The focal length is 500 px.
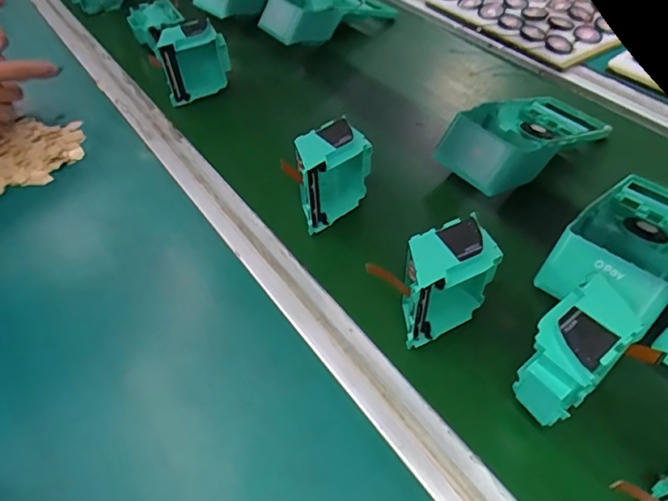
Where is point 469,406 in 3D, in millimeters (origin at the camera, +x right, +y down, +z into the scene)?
(95, 110, 350)

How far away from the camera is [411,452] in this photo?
30.8 centimetres

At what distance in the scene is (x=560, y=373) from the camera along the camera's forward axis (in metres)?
0.275

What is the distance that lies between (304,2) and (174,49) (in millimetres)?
241

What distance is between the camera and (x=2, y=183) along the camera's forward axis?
0.487 m

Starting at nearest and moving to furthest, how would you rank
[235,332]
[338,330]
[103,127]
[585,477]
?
[585,477] < [338,330] < [235,332] < [103,127]

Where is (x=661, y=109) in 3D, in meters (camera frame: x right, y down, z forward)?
(0.355, -0.153, 0.541)

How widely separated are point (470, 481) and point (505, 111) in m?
0.358

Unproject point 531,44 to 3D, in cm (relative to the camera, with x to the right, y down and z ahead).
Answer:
(24.4, -25.5, 61.5)

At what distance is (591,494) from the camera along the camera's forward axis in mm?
300

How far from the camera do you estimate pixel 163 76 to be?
1.886 feet

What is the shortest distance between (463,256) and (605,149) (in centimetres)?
29.8

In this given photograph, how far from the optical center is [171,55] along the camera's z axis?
55.4cm

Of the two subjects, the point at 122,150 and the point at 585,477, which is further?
the point at 122,150

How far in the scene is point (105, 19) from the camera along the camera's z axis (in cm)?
81.8

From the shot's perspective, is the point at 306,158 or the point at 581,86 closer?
the point at 306,158

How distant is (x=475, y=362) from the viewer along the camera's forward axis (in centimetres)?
35.3

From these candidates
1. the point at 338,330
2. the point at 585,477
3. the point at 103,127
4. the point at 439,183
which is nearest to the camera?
the point at 585,477

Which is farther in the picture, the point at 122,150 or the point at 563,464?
the point at 122,150

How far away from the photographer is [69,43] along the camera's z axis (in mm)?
721

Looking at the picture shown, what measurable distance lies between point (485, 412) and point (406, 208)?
0.197 metres

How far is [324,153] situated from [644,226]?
0.873ft

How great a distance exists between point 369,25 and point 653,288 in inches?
20.49
